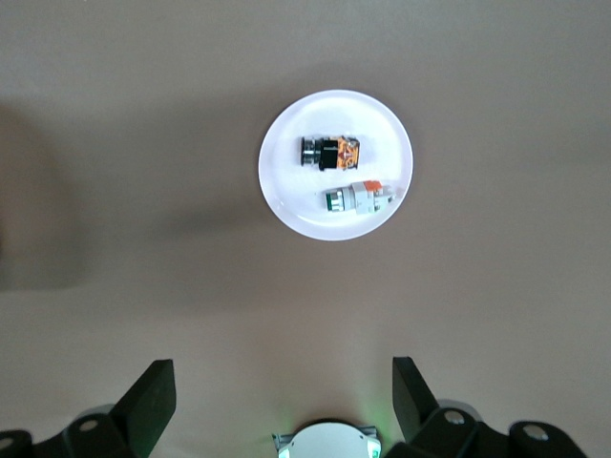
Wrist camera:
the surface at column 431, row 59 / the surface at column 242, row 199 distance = 0.278 m.
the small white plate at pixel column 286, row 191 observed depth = 0.469 m.
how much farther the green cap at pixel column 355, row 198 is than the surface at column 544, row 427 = 0.347 m.
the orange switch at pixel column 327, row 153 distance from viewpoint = 0.426 m.
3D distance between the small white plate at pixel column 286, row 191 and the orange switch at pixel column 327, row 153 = 0.077 m.
